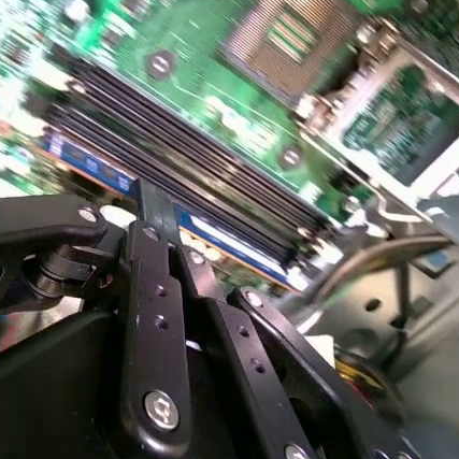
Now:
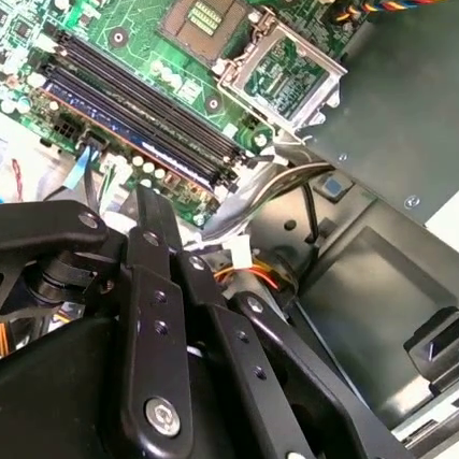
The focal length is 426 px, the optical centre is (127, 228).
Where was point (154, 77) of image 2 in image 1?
[209, 121]
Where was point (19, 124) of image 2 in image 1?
[12, 185]
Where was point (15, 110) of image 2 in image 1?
[6, 167]
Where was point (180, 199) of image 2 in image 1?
[233, 279]
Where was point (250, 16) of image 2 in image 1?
[359, 33]
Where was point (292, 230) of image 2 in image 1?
[374, 311]
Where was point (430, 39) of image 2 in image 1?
out of view
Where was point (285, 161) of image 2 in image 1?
[383, 233]
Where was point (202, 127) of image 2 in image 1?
[272, 188]
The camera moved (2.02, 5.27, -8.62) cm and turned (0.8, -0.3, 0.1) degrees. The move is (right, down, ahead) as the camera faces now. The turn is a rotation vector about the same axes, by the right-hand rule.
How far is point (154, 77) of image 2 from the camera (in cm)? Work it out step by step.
Match in image 1: (209, 121)
Lens distortion: small
Without the rotation = (209, 121) rotated by (-0.8, 0.3, -0.1) degrees = (211, 127)
Shift in x = 211 - 154 = 57 px
Pixels from centre = 211 - 127 = 84 px
Depth = (focal length × move right - pixels from centre × move ahead) / shift = (426 × 2.02 - 84 × (-8.62)) / 57 = (860.52 - (-724.08)) / 57 = 1584.6 / 57 = 27.8 cm
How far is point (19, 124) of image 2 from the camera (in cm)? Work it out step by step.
Match in image 1: (12, 185)
Lens distortion: small
Without the rotation = (12, 185) rotated by (-0.8, 0.3, -0.1) degrees = (14, 191)
Shift in y = 191 - 124 = 67 px
Pixels from centre = 191 - 228 = -37 px
Depth = (focal length × move down - pixels from centre × move ahead) / shift = (426 × 5.27 - (-37) × (-8.62)) / 67 = (2245.02 - 318.94) / 67 = 1926.08 / 67 = 28.7 cm
